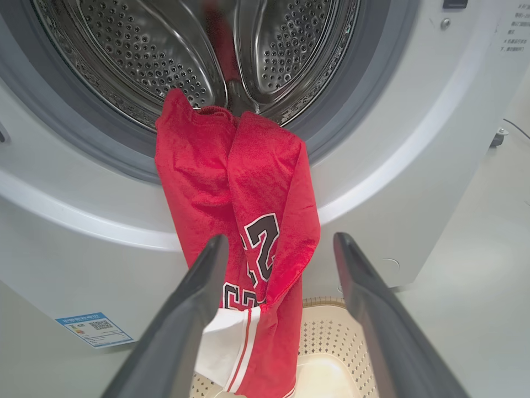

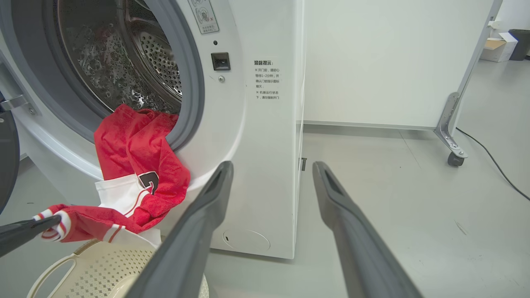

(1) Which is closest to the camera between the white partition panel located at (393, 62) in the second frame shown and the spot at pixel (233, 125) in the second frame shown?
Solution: Between the white partition panel located at (393, 62) in the second frame shown and the spot at pixel (233, 125) in the second frame shown, the lens is nearest to the spot at pixel (233, 125) in the second frame shown.
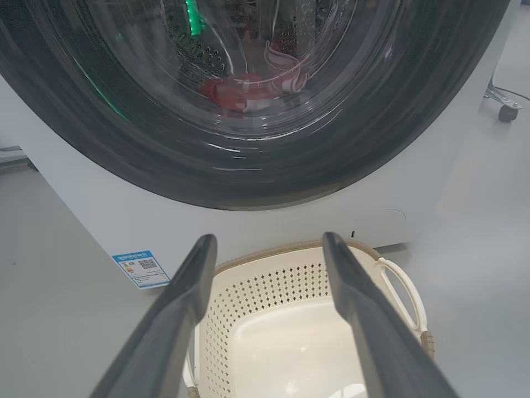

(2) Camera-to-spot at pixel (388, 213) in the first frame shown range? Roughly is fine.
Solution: Measured from the camera, the spot at pixel (388, 213) in the first frame shown is 323 mm away.
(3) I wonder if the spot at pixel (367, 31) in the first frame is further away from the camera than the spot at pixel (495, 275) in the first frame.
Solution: nope
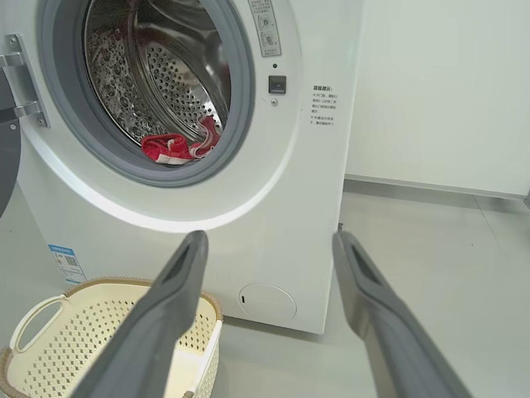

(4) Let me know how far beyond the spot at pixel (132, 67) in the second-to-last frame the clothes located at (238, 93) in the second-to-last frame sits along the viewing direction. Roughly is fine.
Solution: Behind the spot at pixel (132, 67) in the second-to-last frame, at a greater camera distance, sits the clothes located at (238, 93) in the second-to-last frame, by 82 mm.
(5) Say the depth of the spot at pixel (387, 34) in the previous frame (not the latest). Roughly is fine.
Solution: From where the picture was taken, the spot at pixel (387, 34) in the previous frame (not the latest) is about 273 mm away.
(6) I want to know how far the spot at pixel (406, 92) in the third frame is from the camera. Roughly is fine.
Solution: Seen from the camera, the spot at pixel (406, 92) in the third frame lies at a depth of 274 mm.
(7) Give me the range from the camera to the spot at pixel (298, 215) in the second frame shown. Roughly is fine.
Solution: The spot at pixel (298, 215) in the second frame shown is at a depth of 582 mm.
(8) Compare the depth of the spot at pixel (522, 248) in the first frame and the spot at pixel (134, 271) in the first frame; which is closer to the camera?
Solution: Of the spot at pixel (134, 271) in the first frame and the spot at pixel (522, 248) in the first frame, the one nearer the lens is the spot at pixel (134, 271) in the first frame.
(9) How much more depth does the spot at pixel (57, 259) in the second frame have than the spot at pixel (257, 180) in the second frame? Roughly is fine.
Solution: Behind the spot at pixel (257, 180) in the second frame, at a greater camera distance, sits the spot at pixel (57, 259) in the second frame, by 187 mm.
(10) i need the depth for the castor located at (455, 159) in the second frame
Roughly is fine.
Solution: The picture puts the castor located at (455, 159) in the second frame at a depth of 703 mm.
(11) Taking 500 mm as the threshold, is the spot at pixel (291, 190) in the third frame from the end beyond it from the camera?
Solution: nope
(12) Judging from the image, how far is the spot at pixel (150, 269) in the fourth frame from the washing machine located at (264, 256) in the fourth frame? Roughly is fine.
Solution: The spot at pixel (150, 269) in the fourth frame and the washing machine located at (264, 256) in the fourth frame are 223 mm apart.
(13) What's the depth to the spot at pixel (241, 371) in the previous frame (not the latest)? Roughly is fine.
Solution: The z-distance from the camera to the spot at pixel (241, 371) in the previous frame (not the latest) is 405 mm.
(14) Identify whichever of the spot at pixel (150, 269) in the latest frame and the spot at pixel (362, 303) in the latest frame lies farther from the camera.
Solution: Measured from the camera, the farther of the spot at pixel (150, 269) in the latest frame and the spot at pixel (362, 303) in the latest frame is the spot at pixel (150, 269) in the latest frame.
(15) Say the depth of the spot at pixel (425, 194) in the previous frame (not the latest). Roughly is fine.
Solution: Relative to the camera, the spot at pixel (425, 194) in the previous frame (not the latest) sits at a depth of 425 mm.
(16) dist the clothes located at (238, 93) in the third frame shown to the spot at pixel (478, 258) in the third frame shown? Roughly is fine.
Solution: Measured point to point, the clothes located at (238, 93) in the third frame shown and the spot at pixel (478, 258) in the third frame shown are 530 mm apart.
